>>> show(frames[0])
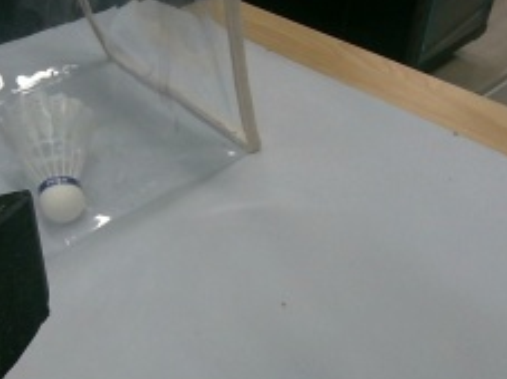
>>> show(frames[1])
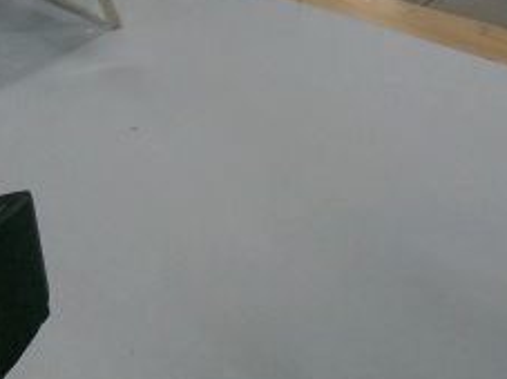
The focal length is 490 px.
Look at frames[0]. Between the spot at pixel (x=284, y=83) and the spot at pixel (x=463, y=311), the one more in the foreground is the spot at pixel (x=463, y=311).
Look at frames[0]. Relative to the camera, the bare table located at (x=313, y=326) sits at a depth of 24.5 centimetres.
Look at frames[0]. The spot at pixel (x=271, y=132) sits 37.2 centimetres from the camera.
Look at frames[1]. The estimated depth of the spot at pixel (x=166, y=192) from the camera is 25.2 centimetres.
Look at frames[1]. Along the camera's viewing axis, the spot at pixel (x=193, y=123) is 29.5 centimetres out.
